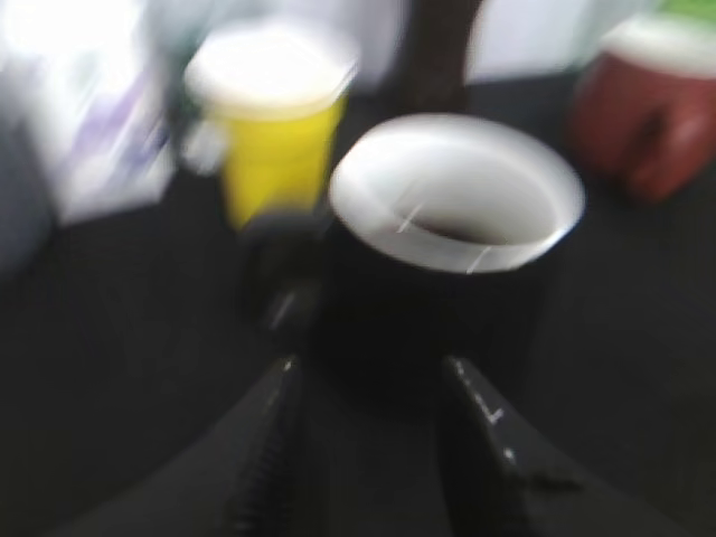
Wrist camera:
1. From this vantage point, how far off is the spot at pixel <510, 28>? Answer in a sentence.
I'd say 46.5cm.
2. From this vantage point, how far off is the spot at pixel <39, 502>? Answer in a sentence.
I'd say 17.4cm.
3. From this vantage point, how far off is the spot at pixel <175, 437>? Answer in a sentence.
I'd say 19.5cm.
